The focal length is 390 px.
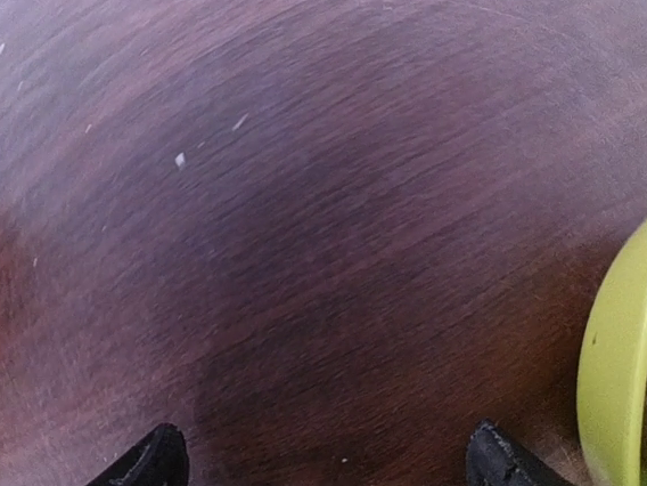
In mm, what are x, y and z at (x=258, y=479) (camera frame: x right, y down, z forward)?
(-19, 69, 97)

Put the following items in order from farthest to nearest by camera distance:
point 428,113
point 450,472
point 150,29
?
point 150,29 > point 428,113 > point 450,472

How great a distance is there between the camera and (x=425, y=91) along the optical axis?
0.389ft

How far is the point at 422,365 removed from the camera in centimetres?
10.1

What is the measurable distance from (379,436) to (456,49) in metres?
0.13

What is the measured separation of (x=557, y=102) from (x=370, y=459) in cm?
13.2

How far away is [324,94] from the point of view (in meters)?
0.12

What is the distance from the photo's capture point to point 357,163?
0.12m

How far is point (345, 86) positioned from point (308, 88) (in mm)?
13

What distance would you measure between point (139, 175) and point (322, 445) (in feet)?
0.34

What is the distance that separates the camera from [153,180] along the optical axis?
0.12 meters

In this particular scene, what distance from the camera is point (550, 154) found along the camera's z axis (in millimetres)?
110

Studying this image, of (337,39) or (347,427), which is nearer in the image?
(347,427)

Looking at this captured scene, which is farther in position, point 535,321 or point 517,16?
point 517,16

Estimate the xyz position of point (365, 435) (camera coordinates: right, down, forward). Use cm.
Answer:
(1.2, 5.3, 9.8)

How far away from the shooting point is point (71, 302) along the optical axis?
11.5 centimetres

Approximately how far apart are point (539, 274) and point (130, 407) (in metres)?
0.13

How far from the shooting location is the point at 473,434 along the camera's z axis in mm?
92

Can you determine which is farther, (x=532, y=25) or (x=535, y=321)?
(x=532, y=25)

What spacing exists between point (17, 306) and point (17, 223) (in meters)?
0.04

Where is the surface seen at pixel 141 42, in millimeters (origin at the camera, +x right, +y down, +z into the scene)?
(-78, -85, 137)

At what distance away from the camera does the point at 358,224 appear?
0.365 ft

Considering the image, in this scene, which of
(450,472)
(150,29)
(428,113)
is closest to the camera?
(450,472)
